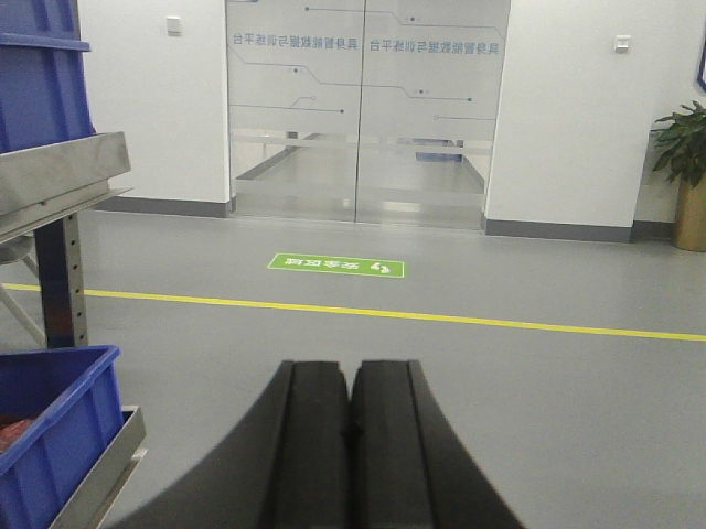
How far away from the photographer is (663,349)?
2.230 meters

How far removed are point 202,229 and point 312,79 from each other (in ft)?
4.147

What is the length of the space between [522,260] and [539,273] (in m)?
0.222

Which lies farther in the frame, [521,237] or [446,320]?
[521,237]

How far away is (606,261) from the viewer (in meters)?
3.300

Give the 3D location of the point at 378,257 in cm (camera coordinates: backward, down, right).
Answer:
(-323.8, 9.2, 22.2)

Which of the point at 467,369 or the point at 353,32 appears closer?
the point at 467,369

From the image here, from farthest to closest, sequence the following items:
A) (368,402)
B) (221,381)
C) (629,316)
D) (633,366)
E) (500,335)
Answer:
(629,316) > (500,335) > (633,366) > (221,381) > (368,402)

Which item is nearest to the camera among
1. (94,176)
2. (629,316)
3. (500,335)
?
(94,176)

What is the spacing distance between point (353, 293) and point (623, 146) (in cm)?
219.0

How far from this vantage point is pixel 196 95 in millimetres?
3751

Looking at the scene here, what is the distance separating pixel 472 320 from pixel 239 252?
57.21 inches

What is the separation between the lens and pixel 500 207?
12.391 feet

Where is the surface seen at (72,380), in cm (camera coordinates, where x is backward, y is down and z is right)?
(-103.2, 26.1, -50.7)

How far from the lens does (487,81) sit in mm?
3596

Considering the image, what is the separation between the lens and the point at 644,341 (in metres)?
2.304

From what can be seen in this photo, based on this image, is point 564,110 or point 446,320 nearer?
point 446,320

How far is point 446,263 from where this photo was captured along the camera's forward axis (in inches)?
124.91

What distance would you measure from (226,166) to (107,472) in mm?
3090

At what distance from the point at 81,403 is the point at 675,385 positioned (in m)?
1.957

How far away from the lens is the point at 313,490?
83 mm

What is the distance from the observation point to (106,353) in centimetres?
101.7

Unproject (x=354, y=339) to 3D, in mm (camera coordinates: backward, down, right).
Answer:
(-2213, 399, 53)
